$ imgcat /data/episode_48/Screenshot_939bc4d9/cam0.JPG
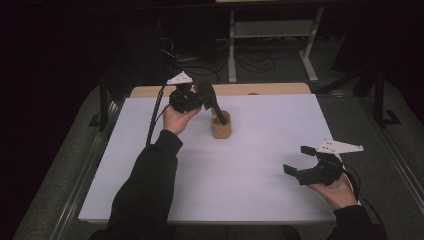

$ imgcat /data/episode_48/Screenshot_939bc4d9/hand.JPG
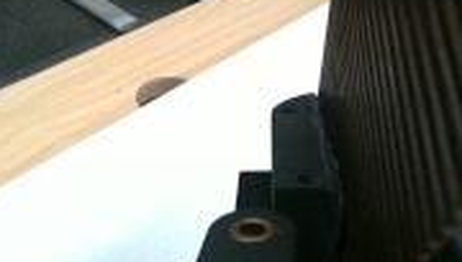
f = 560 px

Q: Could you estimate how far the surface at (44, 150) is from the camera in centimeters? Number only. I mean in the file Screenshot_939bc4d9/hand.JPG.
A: 37.0
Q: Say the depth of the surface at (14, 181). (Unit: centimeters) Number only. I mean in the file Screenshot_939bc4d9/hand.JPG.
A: 32.4
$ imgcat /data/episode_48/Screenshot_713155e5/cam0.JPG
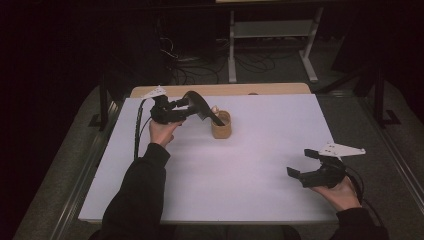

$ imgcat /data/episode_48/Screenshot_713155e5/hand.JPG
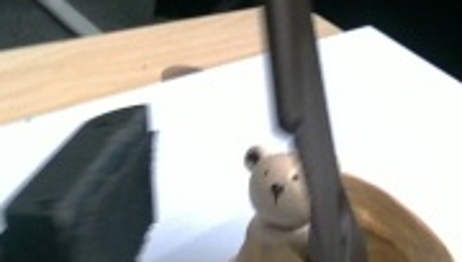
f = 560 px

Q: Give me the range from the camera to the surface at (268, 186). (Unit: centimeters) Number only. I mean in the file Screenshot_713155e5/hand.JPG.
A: 18.7
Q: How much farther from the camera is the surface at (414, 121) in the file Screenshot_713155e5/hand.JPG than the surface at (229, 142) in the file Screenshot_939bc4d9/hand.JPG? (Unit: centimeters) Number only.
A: 9.1
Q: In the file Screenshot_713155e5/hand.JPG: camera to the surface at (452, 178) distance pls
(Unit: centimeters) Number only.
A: 40.1
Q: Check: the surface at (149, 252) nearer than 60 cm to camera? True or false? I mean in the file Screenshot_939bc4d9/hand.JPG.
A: True
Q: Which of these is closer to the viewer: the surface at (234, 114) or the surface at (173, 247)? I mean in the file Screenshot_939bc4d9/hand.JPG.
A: surface at (173, 247)
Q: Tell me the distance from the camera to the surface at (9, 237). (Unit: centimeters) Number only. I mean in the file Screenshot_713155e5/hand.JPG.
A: 7.0
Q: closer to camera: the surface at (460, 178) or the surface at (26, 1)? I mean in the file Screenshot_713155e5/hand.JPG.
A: surface at (460, 178)
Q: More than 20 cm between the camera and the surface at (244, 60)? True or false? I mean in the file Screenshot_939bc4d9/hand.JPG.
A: True
